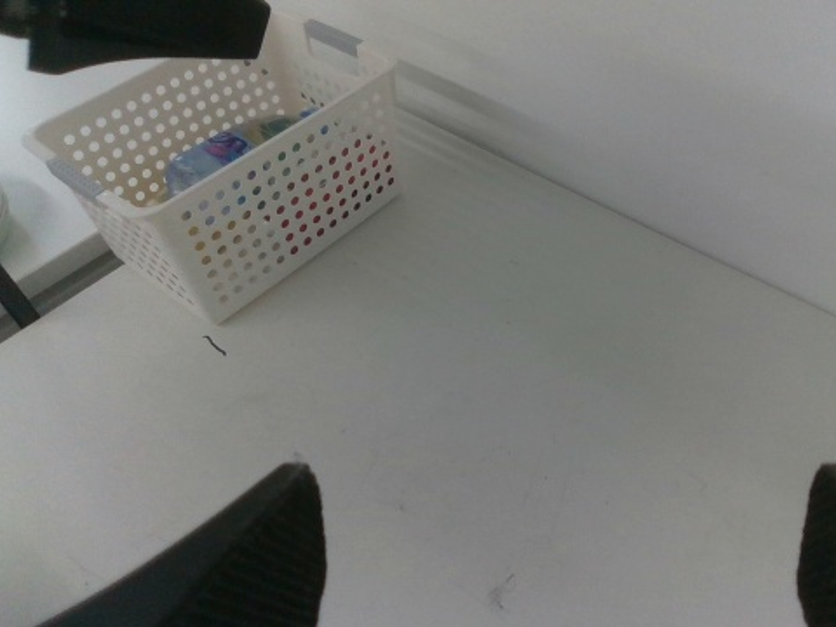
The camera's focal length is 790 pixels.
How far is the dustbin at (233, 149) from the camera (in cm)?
68.4
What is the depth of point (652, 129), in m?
0.683
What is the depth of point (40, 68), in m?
0.226
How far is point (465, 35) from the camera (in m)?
0.767
